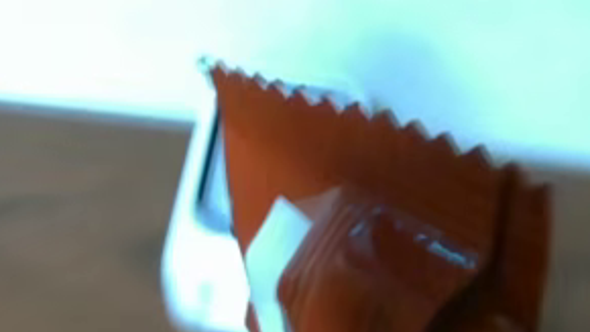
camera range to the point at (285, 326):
8.8cm.
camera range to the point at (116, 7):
39.7cm.
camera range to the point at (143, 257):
40.0cm.
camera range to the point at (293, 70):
41.0cm.
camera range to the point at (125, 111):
47.1cm.
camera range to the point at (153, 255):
40.0cm.
